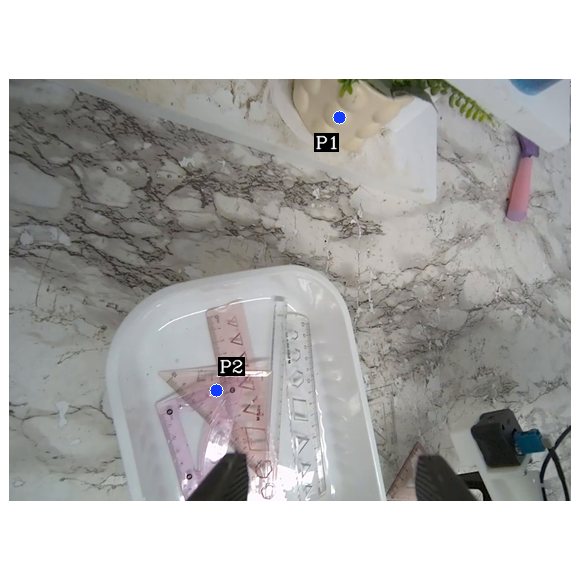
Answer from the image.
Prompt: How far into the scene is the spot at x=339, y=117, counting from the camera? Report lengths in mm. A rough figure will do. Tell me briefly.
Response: 265 millimetres.

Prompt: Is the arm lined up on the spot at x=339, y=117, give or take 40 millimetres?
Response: no

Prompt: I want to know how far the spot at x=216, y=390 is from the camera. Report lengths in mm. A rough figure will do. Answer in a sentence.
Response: The spot at x=216, y=390 sits about 253 millimetres away.

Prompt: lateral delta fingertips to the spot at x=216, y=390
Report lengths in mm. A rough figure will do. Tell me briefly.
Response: From here, 94 millimetres left.

